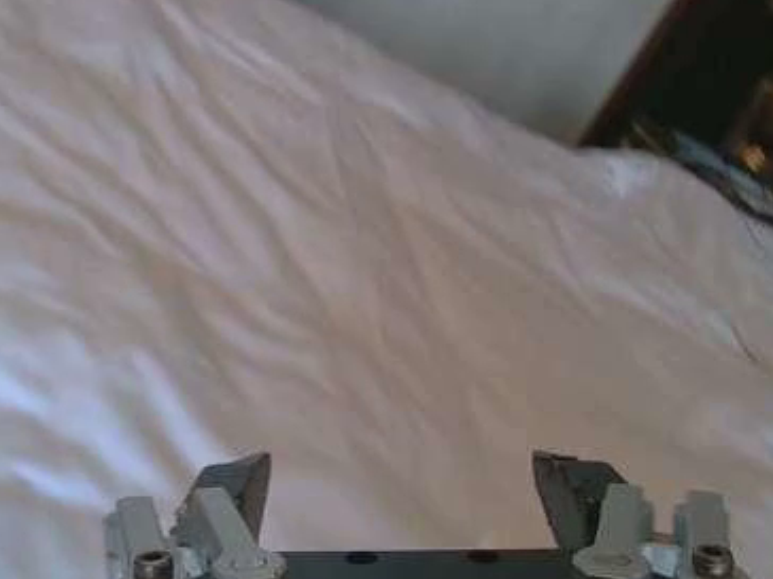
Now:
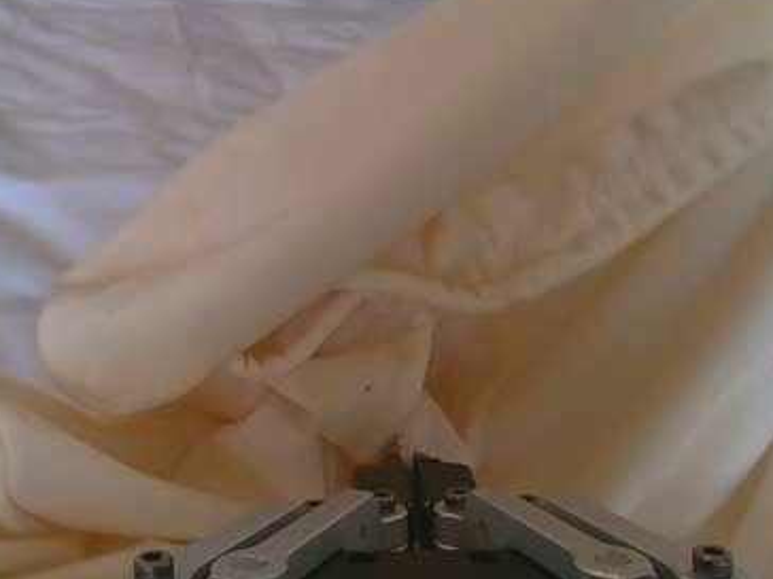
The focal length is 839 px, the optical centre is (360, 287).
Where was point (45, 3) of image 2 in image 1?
[202, 46]
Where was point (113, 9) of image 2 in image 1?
[267, 86]
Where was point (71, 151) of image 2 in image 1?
[267, 400]
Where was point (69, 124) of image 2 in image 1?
[257, 337]
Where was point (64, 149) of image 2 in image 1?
[260, 392]
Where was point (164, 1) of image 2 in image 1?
[312, 87]
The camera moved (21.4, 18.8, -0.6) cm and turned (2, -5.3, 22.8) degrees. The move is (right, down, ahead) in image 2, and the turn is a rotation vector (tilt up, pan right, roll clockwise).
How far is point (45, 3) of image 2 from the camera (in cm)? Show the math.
Match in image 1: (202, 46)
Lens distortion: small
With the camera's turn undone = (202, 46) rotated by (-2, 5.3, -22.8) degrees = (207, 143)
Disparity in x = 207 - 45 = 162 px
Pixels from centre = 207 - 360 = -153 px
Depth = (focal length × move right - pixels from centre × move ahead) / disparity = (839 × 21.4 - (-153) × (-0.6)) / 162 = (17954.6 - 91.8) / 162 = 17862.8 / 162 = 110.3 cm
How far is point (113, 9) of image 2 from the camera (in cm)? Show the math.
Match in image 1: (267, 86)
Lens distortion: small
With the camera's turn undone = (267, 86) rotated by (-2, 5.3, -22.8) degrees = (280, 153)
Disparity in x = 280 - 113 = 167 px
Pixels from centre = 280 - 360 = -80 px
Depth = (focal length × move right - pixels from centre × move ahead) / disparity = (839 × 21.4 - (-80) × (-0.6)) / 167 = (17954.6 - 48) / 167 = 17906.6 / 167 = 107.2 cm
